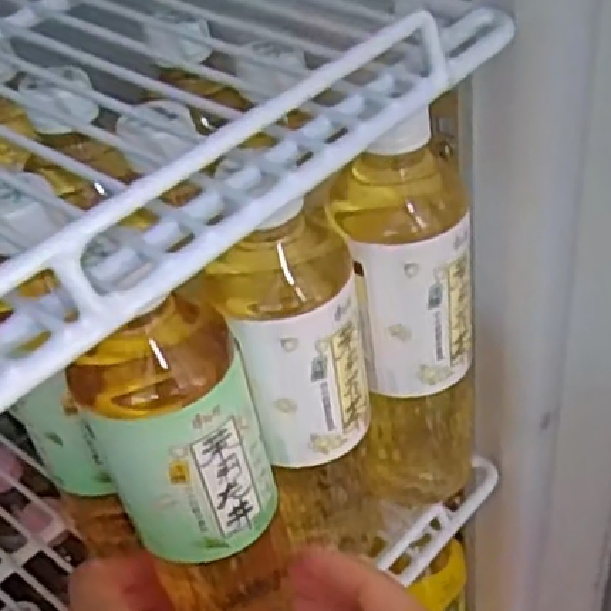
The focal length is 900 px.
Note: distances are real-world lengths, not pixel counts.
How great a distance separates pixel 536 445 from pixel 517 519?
0.222ft

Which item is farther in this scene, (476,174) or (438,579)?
(438,579)

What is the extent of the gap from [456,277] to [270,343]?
0.091 meters

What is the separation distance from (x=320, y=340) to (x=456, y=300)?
7.6cm

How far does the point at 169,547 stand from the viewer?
363mm

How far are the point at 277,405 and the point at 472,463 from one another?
0.165 m

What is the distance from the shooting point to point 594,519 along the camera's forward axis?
1.558 ft

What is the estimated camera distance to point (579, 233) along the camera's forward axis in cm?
37.0

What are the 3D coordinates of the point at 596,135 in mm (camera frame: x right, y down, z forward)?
(110, -64, 340)

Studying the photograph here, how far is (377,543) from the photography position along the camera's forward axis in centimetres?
46.6

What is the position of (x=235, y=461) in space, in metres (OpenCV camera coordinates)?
(-0.027, 0.059, 0.344)

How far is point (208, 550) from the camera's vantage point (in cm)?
36.3

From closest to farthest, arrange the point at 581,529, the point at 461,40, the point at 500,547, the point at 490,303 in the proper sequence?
1. the point at 461,40
2. the point at 490,303
3. the point at 581,529
4. the point at 500,547

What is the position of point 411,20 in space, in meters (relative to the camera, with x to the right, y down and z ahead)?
(0.033, -0.088, 0.287)

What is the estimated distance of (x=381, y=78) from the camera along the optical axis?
30.2 centimetres

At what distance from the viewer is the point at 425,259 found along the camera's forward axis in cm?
37.1

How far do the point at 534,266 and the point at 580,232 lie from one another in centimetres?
3.0

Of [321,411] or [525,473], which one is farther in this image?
[525,473]

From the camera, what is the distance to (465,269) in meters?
0.386

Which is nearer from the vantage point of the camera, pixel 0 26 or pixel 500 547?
pixel 0 26

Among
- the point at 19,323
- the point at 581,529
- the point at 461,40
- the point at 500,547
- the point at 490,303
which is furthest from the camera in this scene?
the point at 500,547

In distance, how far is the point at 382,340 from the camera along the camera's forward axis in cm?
40.1

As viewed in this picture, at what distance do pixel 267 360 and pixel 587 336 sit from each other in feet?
0.491
